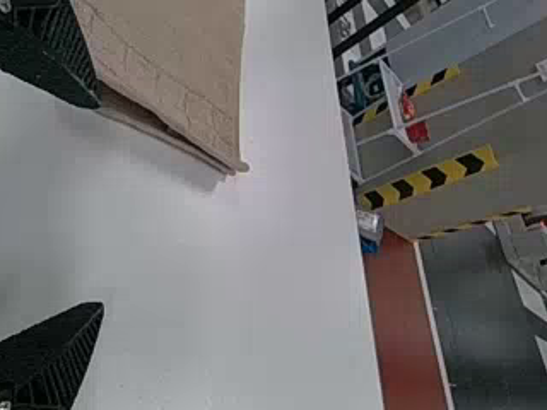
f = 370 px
(1) The towel located at x=175, y=58 or point x=388, y=234: which one is nearer the camera? Reply in plain English.
Solution: Out of the towel located at x=175, y=58 and point x=388, y=234, closest to the camera is the towel located at x=175, y=58.
(2) Depth to point x=168, y=74, please. Reply in plain English.
Solution: The range from the camera to point x=168, y=74 is 0.29m.
(3) Give me the range from the camera to point x=414, y=214. Reply in plain English.
Solution: In camera coordinates, point x=414, y=214 has a depth of 2.52m.
(4) Is point x=506, y=125 in excess of 4.6m from the lens?
Solution: No
(5) From this vantage point, how far off is point x=424, y=21? Reply in plain English.
Solution: The distance between the lens and point x=424, y=21 is 2.52m.
